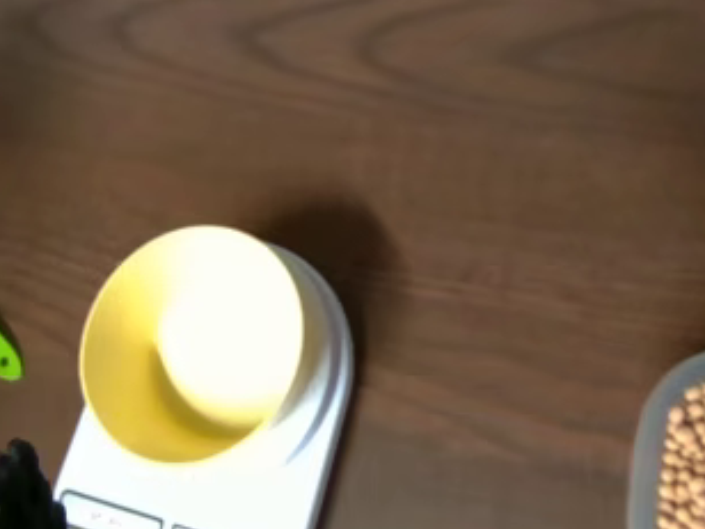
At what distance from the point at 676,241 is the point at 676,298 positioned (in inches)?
1.29

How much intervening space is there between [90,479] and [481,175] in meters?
0.285

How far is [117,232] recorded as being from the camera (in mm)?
509

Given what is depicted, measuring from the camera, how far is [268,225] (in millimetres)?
477

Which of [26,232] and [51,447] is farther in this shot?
[26,232]

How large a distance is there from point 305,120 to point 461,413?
0.712 ft

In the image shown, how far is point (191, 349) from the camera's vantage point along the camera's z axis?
0.415 m

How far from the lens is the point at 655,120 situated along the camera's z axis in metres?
0.422

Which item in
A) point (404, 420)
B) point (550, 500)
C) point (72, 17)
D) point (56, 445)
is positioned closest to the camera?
point (550, 500)

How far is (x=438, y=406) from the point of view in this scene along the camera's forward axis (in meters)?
0.409

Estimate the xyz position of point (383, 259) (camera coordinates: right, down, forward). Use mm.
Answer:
(20, -3, 446)

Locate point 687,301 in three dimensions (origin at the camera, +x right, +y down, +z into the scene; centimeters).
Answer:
(18.0, 2.0, 38.6)

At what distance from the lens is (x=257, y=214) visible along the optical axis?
1.582 ft

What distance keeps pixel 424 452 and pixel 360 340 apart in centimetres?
7.4

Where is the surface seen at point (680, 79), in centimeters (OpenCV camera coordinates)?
(19.6, -11.1, 42.5)

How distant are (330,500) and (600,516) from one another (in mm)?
142

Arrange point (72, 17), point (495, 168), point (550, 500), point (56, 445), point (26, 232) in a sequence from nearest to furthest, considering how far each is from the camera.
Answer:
point (550, 500)
point (495, 168)
point (56, 445)
point (26, 232)
point (72, 17)

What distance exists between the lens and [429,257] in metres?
0.438

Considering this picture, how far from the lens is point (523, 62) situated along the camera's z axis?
18.08 inches

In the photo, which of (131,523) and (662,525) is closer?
(662,525)

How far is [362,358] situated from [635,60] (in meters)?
0.244

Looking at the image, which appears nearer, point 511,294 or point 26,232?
point 511,294

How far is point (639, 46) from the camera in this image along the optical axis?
1.440 feet
